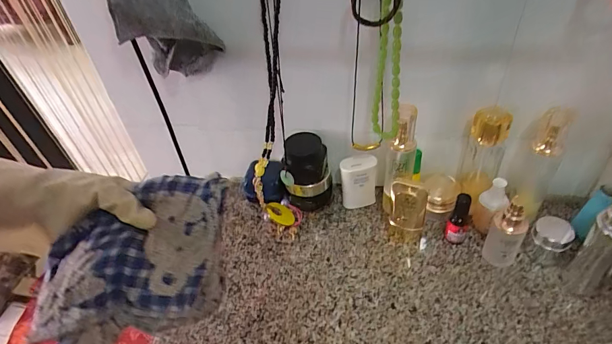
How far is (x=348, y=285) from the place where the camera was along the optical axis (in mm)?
534

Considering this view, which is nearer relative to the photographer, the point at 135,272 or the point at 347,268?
the point at 135,272

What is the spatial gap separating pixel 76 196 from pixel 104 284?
9.0 centimetres

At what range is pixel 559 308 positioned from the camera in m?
0.482

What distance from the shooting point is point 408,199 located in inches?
20.65

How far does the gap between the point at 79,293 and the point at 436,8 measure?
18.64 inches

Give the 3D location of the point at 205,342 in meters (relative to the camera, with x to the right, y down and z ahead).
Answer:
(-0.130, 0.222, 0.493)

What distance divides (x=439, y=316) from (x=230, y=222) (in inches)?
13.75

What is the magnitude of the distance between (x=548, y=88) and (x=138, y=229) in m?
0.533

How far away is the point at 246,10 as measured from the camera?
41.3 centimetres

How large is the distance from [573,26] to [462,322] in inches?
14.89

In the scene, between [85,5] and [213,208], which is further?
[85,5]

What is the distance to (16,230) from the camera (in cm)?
35.9

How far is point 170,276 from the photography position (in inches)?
14.22

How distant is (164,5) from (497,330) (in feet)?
1.886

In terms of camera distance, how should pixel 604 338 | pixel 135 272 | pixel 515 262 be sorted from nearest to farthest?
1. pixel 135 272
2. pixel 604 338
3. pixel 515 262

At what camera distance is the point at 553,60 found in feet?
1.561

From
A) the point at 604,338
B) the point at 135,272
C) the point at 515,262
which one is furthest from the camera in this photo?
the point at 515,262

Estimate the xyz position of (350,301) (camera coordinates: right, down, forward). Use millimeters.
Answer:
(60, 176, 516)

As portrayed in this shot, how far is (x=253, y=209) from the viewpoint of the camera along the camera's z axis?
0.654 meters

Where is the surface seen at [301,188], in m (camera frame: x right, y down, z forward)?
(-0.007, 0.026, 0.601)

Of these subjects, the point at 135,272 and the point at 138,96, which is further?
the point at 138,96

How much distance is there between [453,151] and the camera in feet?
1.886
